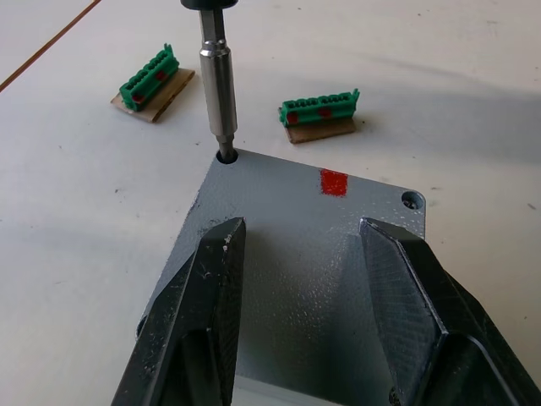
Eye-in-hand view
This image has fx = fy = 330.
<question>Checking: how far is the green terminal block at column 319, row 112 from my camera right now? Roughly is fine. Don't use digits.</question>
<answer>eight inches</answer>
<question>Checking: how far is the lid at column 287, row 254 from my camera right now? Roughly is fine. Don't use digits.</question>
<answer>four inches</answer>
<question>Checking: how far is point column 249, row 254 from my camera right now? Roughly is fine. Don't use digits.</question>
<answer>four inches</answer>
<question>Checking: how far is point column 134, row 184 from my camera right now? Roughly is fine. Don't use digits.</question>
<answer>seven inches</answer>
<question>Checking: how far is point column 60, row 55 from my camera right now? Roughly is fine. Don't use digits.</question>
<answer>nine inches</answer>
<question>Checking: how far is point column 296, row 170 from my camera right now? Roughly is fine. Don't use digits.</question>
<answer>four inches</answer>
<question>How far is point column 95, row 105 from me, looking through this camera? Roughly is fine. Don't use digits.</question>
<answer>eight inches</answer>
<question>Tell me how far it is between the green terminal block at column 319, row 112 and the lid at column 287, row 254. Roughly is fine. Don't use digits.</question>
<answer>five inches</answer>
